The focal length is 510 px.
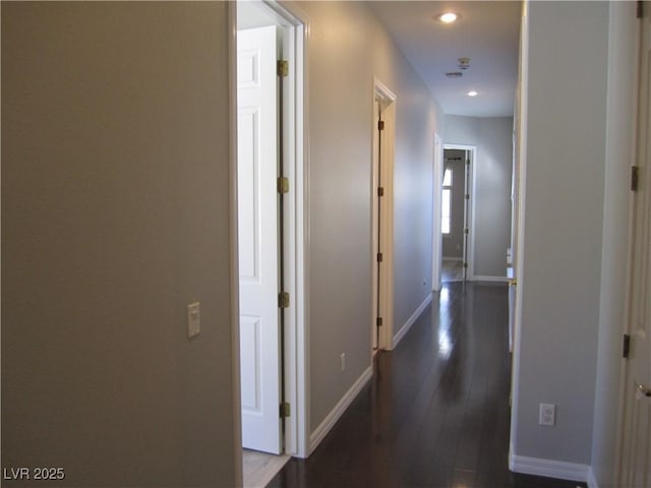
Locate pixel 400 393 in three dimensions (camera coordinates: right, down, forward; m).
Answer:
(0.57, 1.13, 3.84)

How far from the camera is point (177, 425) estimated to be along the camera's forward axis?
5.57 ft

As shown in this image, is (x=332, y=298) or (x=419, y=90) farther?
(x=419, y=90)

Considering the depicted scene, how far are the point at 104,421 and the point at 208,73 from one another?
1.20m

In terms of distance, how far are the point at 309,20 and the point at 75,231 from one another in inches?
78.1

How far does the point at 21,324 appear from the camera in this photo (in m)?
1.11

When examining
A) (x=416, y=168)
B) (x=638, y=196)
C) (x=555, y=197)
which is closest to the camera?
(x=638, y=196)

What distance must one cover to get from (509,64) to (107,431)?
18.1 feet

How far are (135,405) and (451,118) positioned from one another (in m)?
8.55

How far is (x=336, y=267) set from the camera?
3299 millimetres

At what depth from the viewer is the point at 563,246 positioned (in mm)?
2545

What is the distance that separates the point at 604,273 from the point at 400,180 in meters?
2.95

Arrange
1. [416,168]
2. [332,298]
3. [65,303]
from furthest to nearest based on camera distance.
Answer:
[416,168], [332,298], [65,303]

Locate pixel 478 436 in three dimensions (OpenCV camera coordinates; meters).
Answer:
(0.94, 1.18, 3.12)

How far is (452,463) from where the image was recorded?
279 centimetres

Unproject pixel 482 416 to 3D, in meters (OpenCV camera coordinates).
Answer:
(1.06, 1.16, 3.43)

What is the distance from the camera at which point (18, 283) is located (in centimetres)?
110

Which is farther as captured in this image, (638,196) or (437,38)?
(437,38)

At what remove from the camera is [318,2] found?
9.55 feet

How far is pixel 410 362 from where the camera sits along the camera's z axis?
4.61 m

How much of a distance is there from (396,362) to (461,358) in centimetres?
63

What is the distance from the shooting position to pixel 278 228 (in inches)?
108

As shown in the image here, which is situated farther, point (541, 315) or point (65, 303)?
point (541, 315)
